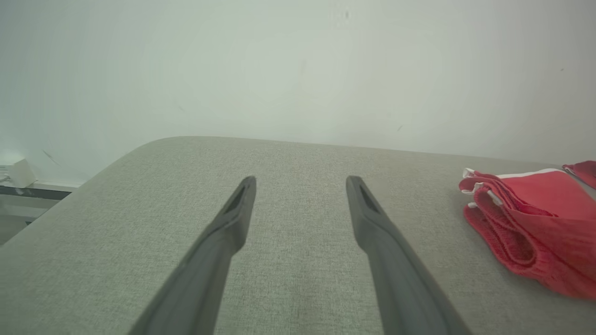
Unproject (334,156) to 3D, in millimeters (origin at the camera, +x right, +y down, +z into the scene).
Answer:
(62, -37, 400)

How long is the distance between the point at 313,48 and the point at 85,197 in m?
0.516

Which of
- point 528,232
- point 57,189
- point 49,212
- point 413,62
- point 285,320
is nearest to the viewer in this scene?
point 285,320

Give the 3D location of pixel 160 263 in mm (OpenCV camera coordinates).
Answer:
(-129, 80, 206)

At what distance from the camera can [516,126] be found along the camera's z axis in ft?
1.964

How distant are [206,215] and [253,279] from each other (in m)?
0.099

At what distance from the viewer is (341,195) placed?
0.300 meters

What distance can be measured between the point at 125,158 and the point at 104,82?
1.136 ft

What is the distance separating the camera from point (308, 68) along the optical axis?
54.4cm

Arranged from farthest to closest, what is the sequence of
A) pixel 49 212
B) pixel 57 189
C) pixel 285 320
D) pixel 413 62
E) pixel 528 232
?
pixel 57 189 > pixel 413 62 > pixel 49 212 > pixel 528 232 > pixel 285 320

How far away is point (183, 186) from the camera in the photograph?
0.306m

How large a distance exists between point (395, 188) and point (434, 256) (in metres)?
0.114

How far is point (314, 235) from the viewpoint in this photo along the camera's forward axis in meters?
0.241

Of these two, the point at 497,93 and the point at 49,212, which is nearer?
the point at 49,212

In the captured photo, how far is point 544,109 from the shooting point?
1.880 ft

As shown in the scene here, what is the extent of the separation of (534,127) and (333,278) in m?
0.774

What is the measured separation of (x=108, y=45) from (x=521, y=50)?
100.0 centimetres

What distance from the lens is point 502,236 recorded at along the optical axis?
8.63 inches

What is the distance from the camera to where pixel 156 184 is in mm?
310

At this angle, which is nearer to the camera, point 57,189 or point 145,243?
point 145,243

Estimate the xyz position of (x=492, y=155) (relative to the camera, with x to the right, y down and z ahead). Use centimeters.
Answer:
(56.5, -6.5, 64.1)

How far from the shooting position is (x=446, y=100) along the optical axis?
573 millimetres

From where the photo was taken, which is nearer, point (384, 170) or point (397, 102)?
point (384, 170)
